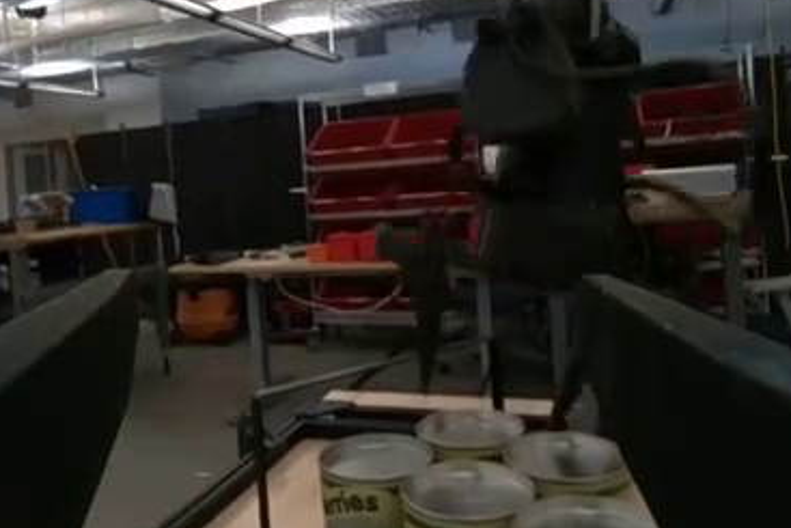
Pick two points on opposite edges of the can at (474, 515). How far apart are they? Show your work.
True span ≈ 5.1 cm
Endpoints: (406, 515), (514, 515)
Span in the image = 514 - 406 = 108 px
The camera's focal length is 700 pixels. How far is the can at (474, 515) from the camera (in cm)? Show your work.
Distance from the camera = focal length × true span / span in the image = 700 × 5.1 / 108 = 33.1 cm
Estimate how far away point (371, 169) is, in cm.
464.9
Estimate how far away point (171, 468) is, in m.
3.022
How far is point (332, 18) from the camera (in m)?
5.204
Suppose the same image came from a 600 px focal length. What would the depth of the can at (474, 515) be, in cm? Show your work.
Distance from the camera = focal length × true span / span in the image = 600 × 5.1 / 108 = 28.3 cm
